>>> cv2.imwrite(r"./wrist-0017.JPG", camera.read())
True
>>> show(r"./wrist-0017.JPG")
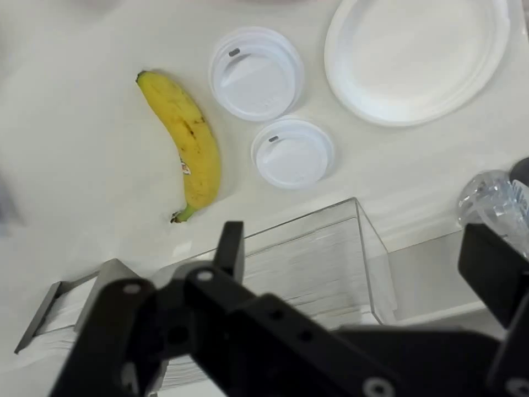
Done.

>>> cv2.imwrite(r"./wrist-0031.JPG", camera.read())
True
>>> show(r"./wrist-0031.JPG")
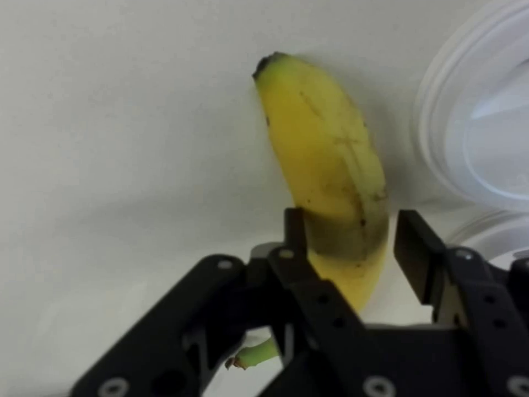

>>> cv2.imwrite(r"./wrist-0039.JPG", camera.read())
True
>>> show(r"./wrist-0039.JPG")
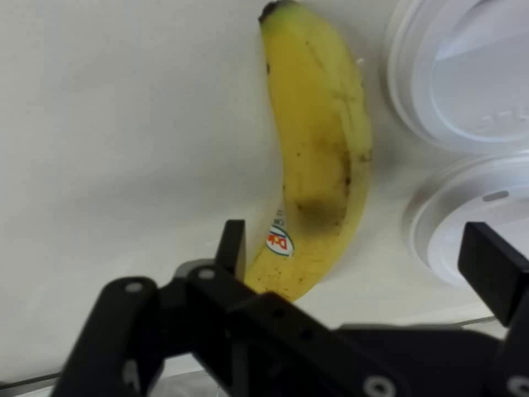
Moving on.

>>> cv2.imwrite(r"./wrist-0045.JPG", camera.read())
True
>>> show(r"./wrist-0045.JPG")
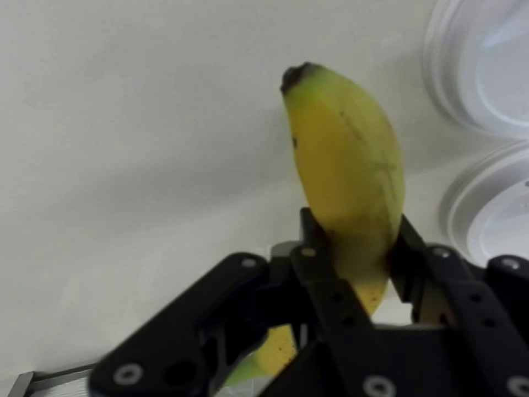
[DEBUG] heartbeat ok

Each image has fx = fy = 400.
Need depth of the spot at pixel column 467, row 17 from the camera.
About 5.6 inches.
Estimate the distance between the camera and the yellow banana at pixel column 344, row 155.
About 4.9 inches.
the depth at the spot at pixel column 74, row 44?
About 6.7 inches.
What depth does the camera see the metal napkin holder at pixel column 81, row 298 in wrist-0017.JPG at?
About 21.7 inches.
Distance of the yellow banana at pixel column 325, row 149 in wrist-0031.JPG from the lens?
About 5.7 inches.
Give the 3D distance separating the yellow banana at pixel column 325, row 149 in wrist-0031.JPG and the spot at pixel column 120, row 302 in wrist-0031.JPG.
About 6.9 inches.
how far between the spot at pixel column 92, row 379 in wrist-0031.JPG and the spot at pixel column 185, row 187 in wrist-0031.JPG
About 4.8 inches.
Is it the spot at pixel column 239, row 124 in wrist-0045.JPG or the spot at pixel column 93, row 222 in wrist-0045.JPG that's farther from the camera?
The spot at pixel column 93, row 222 in wrist-0045.JPG.
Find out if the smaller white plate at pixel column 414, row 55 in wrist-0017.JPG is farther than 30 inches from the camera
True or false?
False.
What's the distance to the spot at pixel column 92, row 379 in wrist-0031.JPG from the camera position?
About 3.1 inches.
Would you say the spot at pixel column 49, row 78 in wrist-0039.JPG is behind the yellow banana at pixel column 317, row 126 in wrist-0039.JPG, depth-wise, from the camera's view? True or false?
True.
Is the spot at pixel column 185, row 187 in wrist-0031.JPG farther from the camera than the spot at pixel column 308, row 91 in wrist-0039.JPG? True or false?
True.
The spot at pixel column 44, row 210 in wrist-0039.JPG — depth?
About 8.8 inches.
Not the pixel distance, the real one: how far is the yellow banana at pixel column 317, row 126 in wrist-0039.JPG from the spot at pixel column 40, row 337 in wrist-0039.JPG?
About 10.8 inches.
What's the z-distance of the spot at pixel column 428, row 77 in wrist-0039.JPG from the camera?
About 5.9 inches.
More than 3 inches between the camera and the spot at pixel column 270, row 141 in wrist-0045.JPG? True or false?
True.
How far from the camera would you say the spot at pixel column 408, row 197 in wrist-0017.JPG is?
About 18.1 inches.
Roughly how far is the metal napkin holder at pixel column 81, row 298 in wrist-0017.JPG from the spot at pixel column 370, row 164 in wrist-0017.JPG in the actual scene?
About 16.4 inches.
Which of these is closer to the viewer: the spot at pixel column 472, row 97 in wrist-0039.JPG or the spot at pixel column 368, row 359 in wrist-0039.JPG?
The spot at pixel column 368, row 359 in wrist-0039.JPG.
